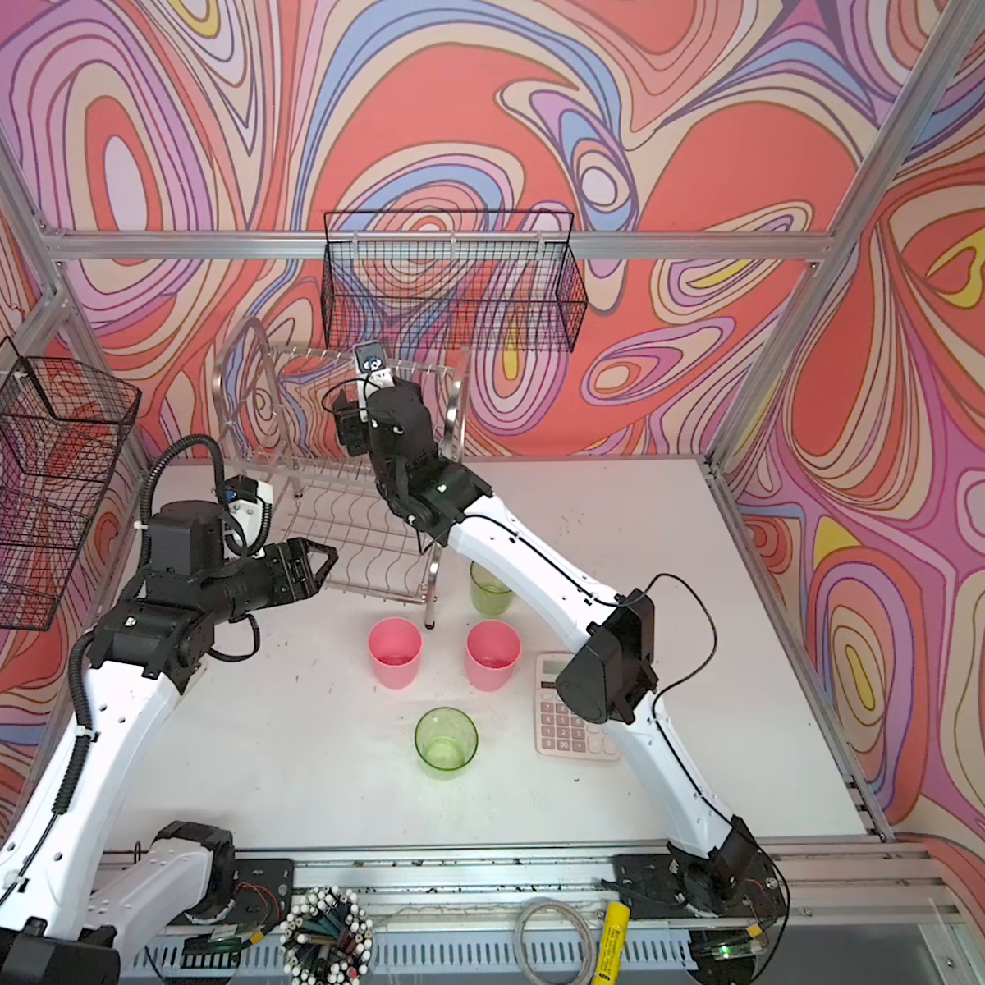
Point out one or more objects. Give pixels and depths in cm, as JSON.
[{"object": "near green translucent cup", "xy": [446, 736], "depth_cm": 86.0}, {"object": "bundle of coloured cables", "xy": [327, 923], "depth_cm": 60.1}]
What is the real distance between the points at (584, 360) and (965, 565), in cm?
63.2
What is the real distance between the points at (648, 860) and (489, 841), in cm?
20.0
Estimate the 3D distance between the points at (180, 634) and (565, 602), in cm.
35.5
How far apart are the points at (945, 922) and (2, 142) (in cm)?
156.1
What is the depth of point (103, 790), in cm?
42.6
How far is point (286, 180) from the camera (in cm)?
88.2
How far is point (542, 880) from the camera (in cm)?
76.1
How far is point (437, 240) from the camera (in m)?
0.909
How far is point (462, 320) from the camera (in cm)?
105.3
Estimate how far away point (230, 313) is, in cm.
103.5
